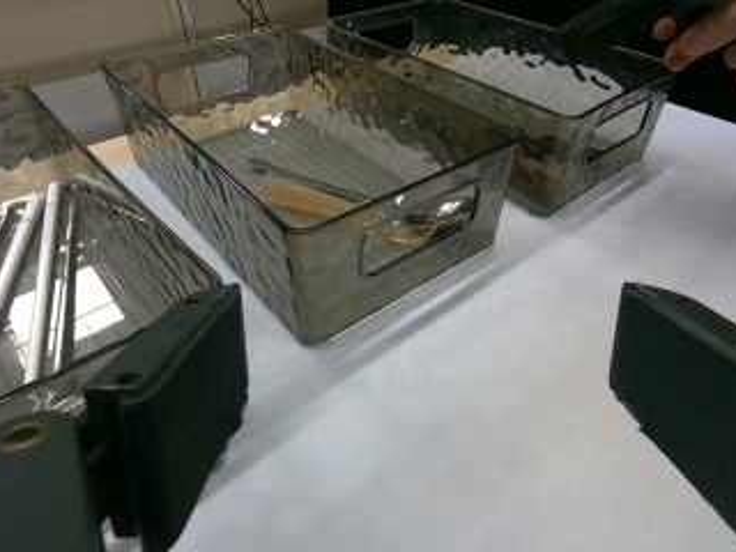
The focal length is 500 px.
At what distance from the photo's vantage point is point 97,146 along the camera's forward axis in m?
0.431

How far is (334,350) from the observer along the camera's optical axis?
0.261 metres

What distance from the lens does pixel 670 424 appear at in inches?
3.18

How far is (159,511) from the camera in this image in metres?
0.071

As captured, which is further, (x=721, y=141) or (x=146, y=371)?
(x=721, y=141)

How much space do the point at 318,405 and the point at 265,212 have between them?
93 millimetres

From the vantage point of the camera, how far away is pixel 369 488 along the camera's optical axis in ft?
0.678

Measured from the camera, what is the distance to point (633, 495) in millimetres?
202

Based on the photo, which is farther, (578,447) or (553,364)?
(553,364)

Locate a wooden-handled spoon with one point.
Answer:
(399,221)

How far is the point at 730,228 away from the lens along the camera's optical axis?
341mm

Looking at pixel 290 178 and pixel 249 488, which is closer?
pixel 249 488

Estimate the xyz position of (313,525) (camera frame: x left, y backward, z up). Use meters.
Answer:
(0.021, -0.196, -0.098)

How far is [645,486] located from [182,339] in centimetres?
20.9

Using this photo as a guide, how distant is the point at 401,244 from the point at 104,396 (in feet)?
0.851

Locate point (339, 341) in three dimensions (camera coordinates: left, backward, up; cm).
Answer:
(1.5, -26.6, -3.5)

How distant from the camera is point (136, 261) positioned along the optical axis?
0.288m

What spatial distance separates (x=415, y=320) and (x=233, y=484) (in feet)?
0.403
